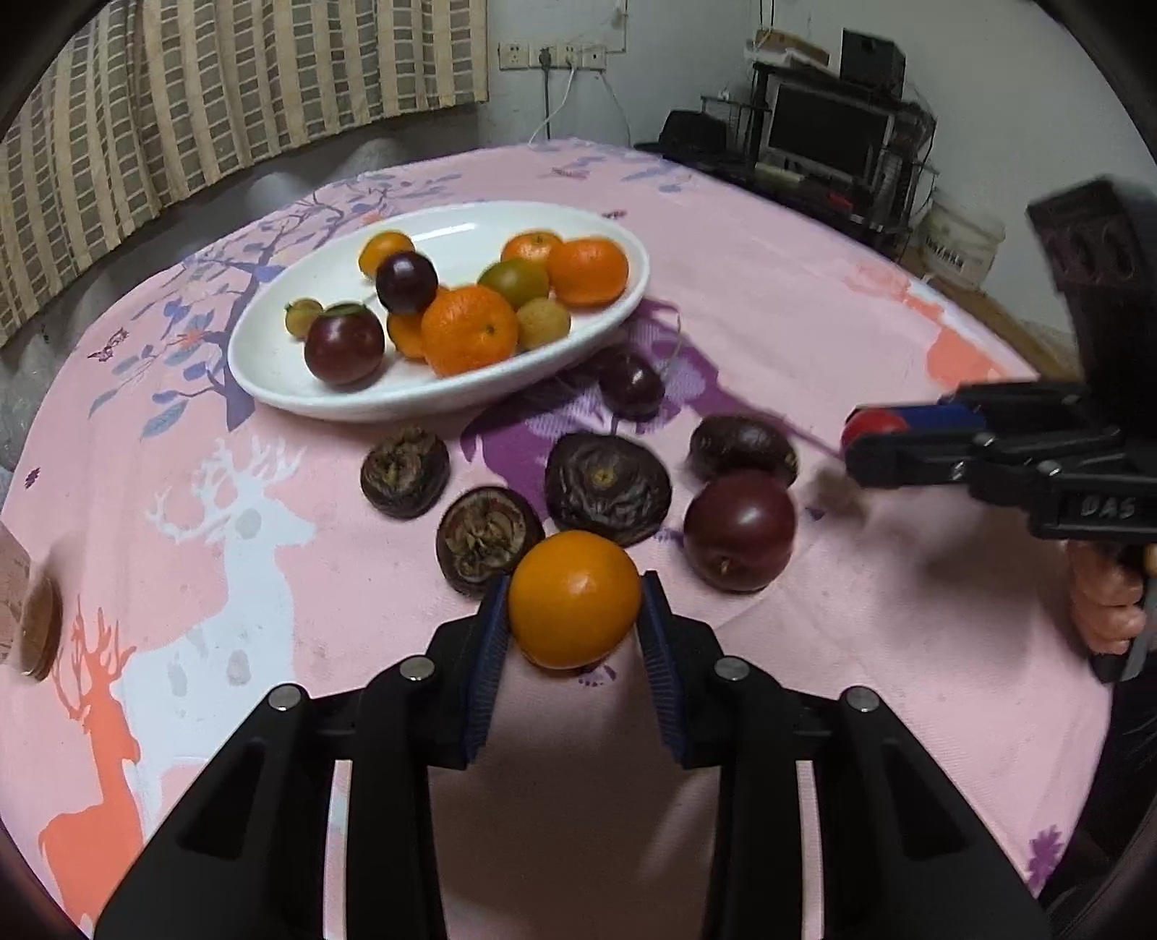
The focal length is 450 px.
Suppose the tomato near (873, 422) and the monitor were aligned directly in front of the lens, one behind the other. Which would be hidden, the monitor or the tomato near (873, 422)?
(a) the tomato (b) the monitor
b
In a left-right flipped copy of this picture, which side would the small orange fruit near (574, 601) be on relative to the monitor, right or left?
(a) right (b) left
a
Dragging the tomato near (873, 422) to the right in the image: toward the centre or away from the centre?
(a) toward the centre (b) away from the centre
b
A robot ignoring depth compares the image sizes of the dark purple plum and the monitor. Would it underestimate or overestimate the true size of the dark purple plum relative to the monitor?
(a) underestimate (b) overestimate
b
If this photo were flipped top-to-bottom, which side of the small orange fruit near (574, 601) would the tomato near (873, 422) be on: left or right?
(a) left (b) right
b
